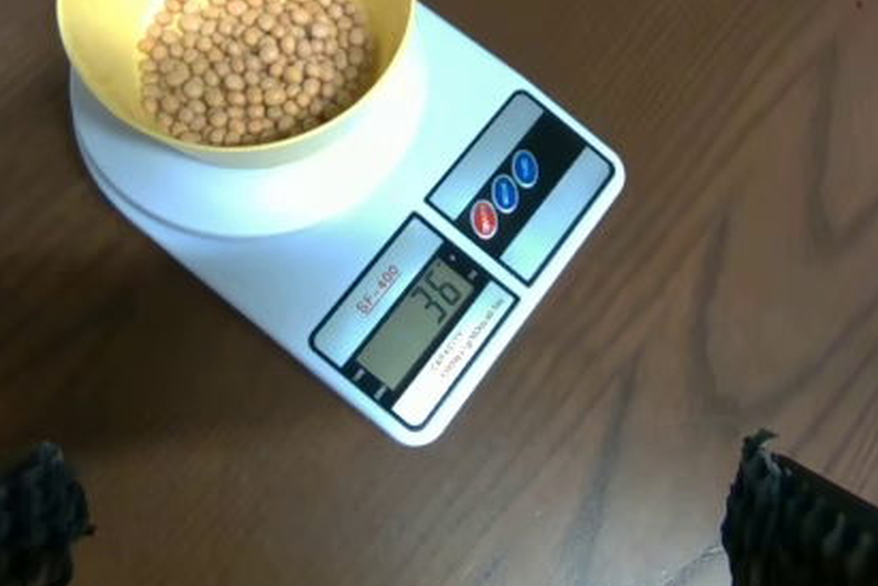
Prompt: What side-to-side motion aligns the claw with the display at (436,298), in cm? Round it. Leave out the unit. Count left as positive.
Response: -1

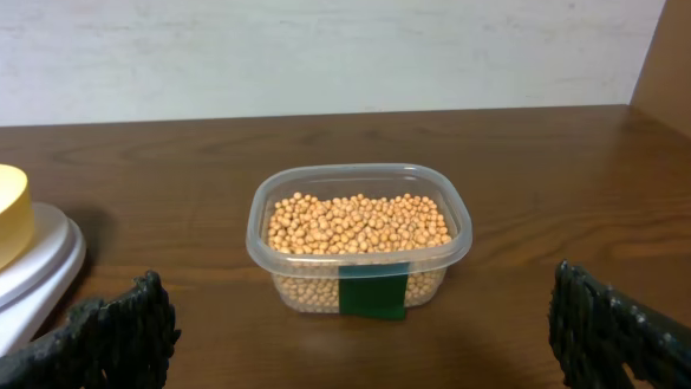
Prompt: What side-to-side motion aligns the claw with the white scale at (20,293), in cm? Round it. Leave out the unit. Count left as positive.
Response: 24

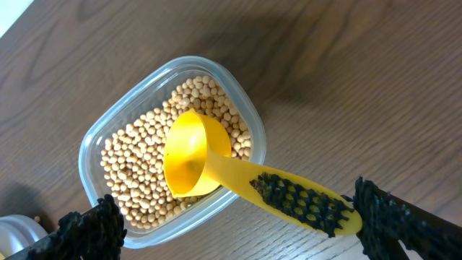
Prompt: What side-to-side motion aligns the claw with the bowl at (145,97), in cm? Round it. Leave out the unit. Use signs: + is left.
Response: 7

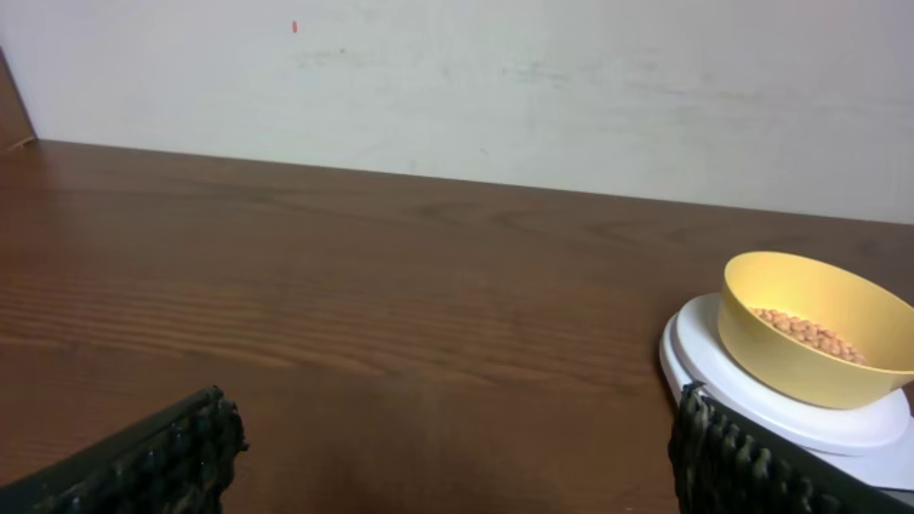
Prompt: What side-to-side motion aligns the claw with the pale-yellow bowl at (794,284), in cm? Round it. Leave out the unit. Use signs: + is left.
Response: -25

